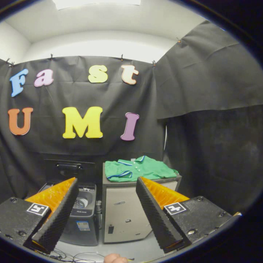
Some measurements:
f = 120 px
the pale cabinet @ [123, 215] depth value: 17.3 inches
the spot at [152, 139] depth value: 44.9 inches
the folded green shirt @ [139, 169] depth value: 25.0 inches
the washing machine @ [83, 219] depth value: 15.3 inches
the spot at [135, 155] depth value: 44.2 inches
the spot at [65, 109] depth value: 35.5 inches
